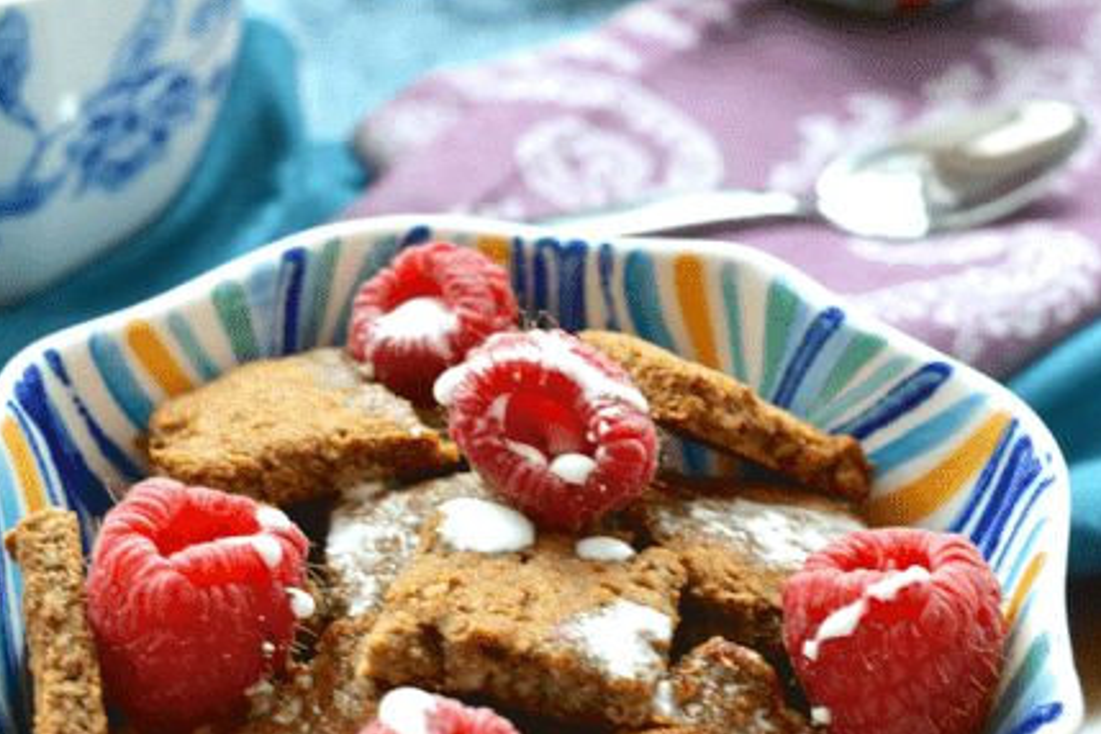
**For this image, determine the depth of the silver spoon at (891, 178).**
about 14.3 inches

**Camera distance of the brown cereal piece at (65, 673)?**
about 9.6 inches

**Give me the range from the camera to pixel (658, 617).**
about 9.9 inches

**At what distance from the camera does pixel (221, 337) appear?**
about 11.3 inches

**Could you tell me how far apart pixel (935, 637) and pixel (614, 609) really are?**
about 1.4 inches

